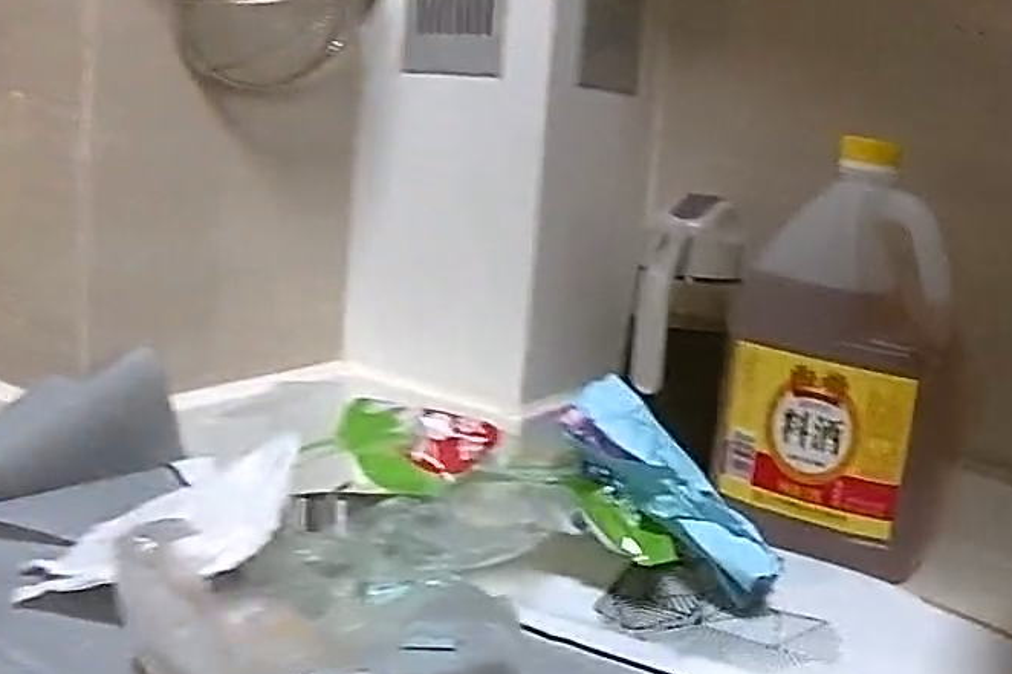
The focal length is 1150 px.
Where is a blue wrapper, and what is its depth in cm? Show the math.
Pixel: (622, 442)
Edge pixels: (580, 394), (761, 601)
Size in the image = √((761 − 580)² + (601 − 394)²) = 275 px
Actual size ≈ 13.6 cm
Distance = focal length × actual size / size in the image = 1150 × 13.6 / 275 = 56.9 cm
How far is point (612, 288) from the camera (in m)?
0.790
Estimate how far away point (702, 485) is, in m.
0.555
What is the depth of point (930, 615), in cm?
54.3
